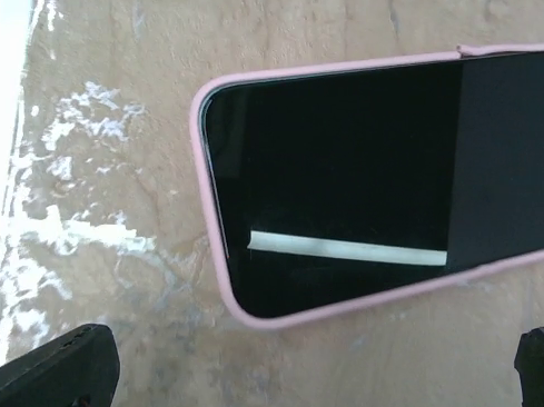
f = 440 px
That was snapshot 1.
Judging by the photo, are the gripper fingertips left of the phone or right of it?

Left.

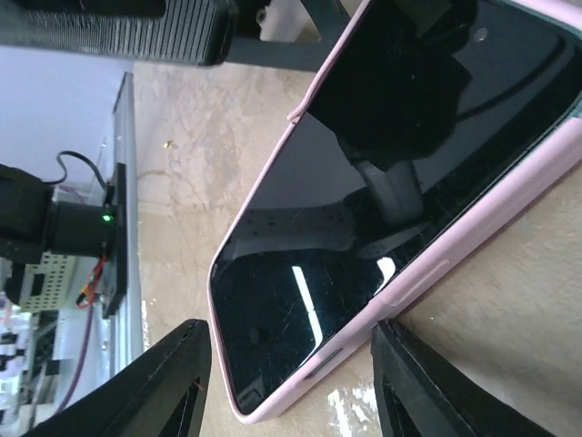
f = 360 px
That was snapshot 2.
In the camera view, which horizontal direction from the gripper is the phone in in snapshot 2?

Right.

